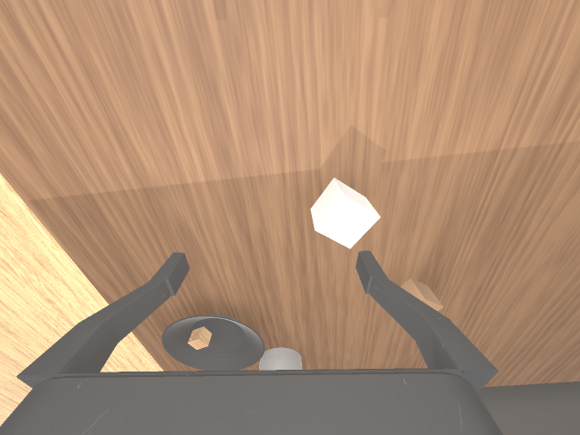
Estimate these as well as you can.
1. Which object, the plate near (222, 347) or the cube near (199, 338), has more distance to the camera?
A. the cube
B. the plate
B.
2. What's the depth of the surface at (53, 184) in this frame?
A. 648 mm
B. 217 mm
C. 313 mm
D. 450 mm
B.
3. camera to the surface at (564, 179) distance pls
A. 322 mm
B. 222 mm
B.
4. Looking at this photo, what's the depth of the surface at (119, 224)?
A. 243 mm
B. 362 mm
A.
